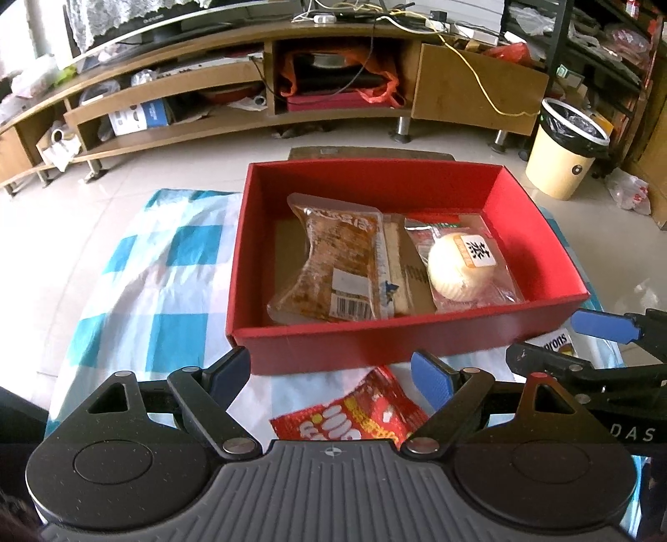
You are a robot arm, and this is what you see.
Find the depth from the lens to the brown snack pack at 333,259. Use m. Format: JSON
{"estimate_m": 0.24}
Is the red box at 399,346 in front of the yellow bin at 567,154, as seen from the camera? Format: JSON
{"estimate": true}
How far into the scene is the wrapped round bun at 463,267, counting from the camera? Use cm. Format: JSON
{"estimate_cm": 23}
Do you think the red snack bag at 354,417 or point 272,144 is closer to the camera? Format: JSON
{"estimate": "red snack bag at 354,417"}
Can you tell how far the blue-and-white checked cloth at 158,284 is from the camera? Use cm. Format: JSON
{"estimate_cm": 27}
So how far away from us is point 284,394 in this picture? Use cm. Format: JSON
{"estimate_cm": 22}
